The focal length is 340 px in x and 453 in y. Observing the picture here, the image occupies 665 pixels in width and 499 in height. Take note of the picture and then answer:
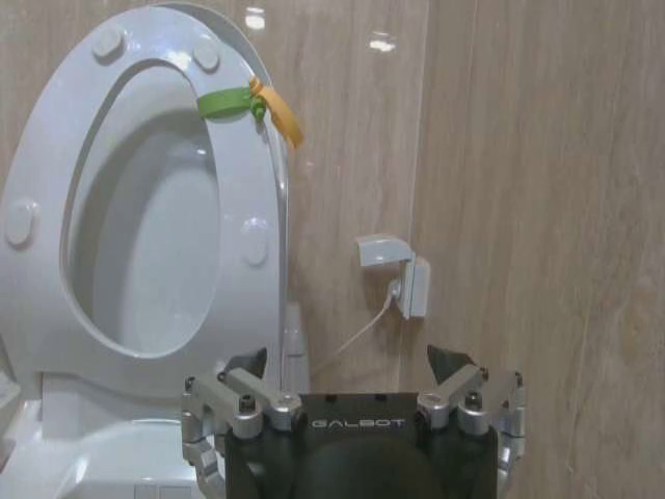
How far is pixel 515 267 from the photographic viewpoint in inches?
17.77

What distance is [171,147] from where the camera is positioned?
1.720ft

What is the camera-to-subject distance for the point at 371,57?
31.73 inches

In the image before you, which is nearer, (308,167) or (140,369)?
(140,369)

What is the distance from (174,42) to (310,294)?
534 millimetres

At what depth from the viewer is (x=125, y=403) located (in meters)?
0.505

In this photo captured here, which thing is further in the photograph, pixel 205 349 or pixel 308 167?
pixel 308 167

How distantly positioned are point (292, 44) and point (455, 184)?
45.0 cm

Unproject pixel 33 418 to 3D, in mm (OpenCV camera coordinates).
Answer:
(-457, 186, 506)

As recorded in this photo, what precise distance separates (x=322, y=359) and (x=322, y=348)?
21 millimetres

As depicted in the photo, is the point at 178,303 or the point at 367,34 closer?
the point at 178,303

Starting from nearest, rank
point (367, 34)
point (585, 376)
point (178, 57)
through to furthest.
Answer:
point (585, 376) < point (178, 57) < point (367, 34)

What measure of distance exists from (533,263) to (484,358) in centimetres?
14.2

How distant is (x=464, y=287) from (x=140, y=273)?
53.1 centimetres

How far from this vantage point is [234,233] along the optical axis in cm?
43.5

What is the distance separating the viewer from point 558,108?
0.392 meters

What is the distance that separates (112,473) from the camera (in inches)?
18.91

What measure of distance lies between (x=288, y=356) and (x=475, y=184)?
39.2cm

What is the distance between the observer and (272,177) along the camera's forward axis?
442 mm

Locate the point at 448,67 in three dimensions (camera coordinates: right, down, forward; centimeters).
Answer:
(23.3, -29.0, 69.1)

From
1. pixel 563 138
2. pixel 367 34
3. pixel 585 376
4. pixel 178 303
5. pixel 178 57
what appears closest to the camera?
pixel 585 376

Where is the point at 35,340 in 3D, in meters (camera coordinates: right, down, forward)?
(-0.403, 0.086, 0.449)

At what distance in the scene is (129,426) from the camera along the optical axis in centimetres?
51.3
